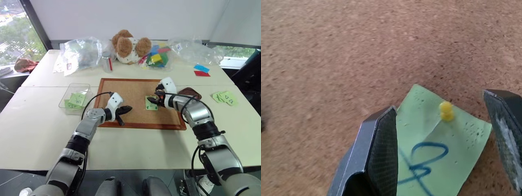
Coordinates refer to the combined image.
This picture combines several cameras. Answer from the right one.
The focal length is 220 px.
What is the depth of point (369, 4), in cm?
19.5
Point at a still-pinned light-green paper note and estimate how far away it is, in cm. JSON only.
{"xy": [436, 152], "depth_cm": 13.0}
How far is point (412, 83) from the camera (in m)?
0.155
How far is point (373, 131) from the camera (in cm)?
7.7
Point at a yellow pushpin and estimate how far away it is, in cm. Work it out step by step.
Position in the image: (446, 110)
Endpoints: (446, 101), (447, 121)
Apparent span = √((447 − 446)² + (121 − 101)²) = 20 px
Physical span ≈ 1.3 cm
Distance from the camera = focal length × physical span / apparent span = 220 × 1.3 / 20 = 14.3 cm
